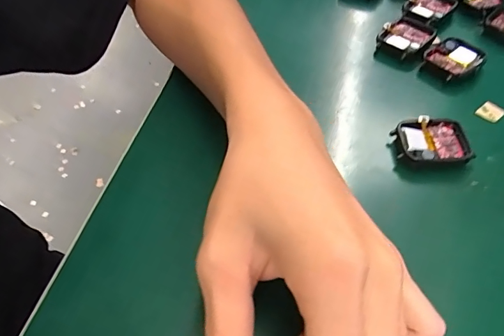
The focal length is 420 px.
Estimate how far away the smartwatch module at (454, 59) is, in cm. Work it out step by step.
Endpoints: (432, 44), (474, 73)
Actual size ≈ 4.0 cm
Size in pixels = √((474 − 432)² + (73 − 44)²) = 51 px
Depth = focal length × actual size ÷ size in pixels = 420 × 4.0 ÷ 51 = 32.9 cm
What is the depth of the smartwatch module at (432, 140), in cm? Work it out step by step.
Endpoints: (389, 135), (466, 137)
Actual size ≈ 5.0 cm
Size in pixels = √((466 − 389)² + (137 − 135)²) = 77 px
Depth = focal length × actual size ÷ size in pixels = 420 × 5.0 ÷ 77 = 27.3 cm
